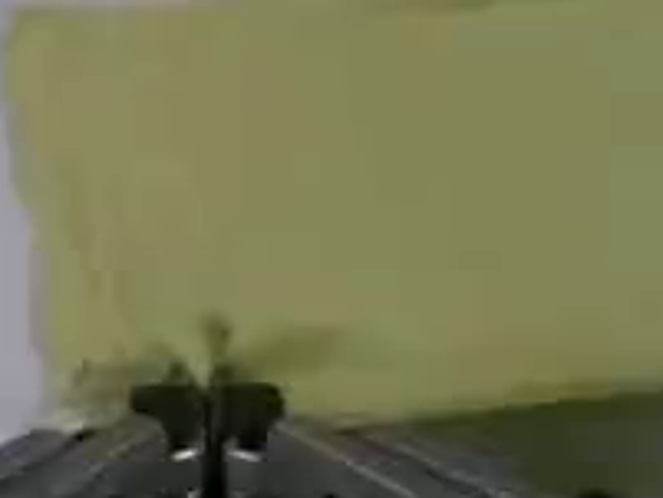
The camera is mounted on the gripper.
<question>Depth reading at pixel (512,338)?
a) 202mm b) 369mm</question>
<answer>b</answer>
<question>Guess how far pixel (126,328) is from the lens.
a) 191mm b) 363mm</question>
<answer>b</answer>
<question>Along the viewing direction, how far away is pixel (615,453)?
a) 200mm b) 68mm c) 345mm d) 116mm</question>
<answer>c</answer>
<question>Am I right that pixel (136,67) is closer to the camera than pixel (364,249), or not?
a) No b) Yes</question>
<answer>a</answer>
<question>camera to pixel (328,123) distance pls
a) 236mm b) 485mm c) 998mm</question>
<answer>b</answer>
<question>How much distance separates the camera from pixel (77,199)?
a) 246mm b) 142mm c) 425mm</question>
<answer>c</answer>
